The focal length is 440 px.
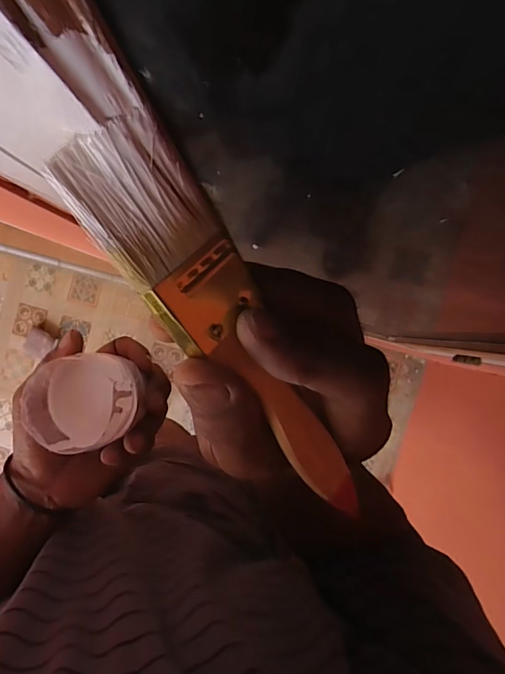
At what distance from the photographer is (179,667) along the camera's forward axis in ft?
0.759

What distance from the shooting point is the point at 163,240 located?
125 millimetres

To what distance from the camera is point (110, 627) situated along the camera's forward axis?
0.837ft

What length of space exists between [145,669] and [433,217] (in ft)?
4.256

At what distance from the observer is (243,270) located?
0.143 metres

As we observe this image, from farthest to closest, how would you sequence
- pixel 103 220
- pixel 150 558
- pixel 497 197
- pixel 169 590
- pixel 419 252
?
pixel 419 252 > pixel 497 197 > pixel 150 558 > pixel 169 590 > pixel 103 220

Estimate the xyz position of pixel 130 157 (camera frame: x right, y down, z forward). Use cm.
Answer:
(-3.2, -4.6, 10.9)

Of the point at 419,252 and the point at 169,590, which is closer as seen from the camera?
the point at 169,590

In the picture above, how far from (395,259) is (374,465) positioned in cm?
63.6

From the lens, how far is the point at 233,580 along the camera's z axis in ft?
1.110

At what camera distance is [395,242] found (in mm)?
1358

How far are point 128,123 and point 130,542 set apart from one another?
0.317 m

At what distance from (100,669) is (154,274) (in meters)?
0.218

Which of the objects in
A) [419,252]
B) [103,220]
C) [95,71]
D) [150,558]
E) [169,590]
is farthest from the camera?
[419,252]

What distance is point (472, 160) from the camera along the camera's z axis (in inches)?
47.52

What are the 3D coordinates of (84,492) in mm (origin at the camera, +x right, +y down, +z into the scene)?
(-138, 126, 357)

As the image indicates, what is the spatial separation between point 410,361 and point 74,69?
141.6 centimetres

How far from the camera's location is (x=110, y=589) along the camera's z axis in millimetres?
283

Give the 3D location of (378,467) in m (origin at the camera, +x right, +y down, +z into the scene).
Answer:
(0.380, 0.395, 1.423)

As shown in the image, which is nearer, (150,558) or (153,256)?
(153,256)

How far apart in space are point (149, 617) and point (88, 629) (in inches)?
1.36

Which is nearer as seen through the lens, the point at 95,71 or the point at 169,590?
the point at 95,71

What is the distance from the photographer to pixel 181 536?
13.66 inches
